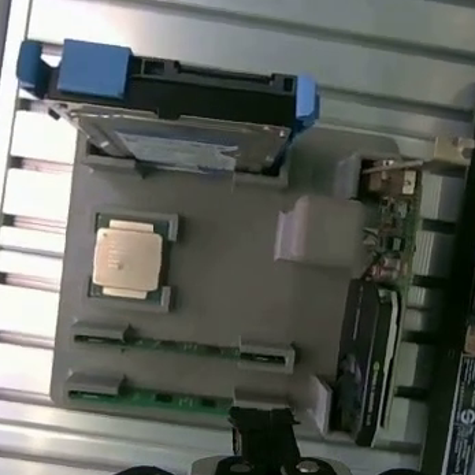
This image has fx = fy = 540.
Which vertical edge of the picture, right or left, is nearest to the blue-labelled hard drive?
left
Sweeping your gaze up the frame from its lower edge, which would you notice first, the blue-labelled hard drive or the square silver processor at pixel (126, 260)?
the square silver processor
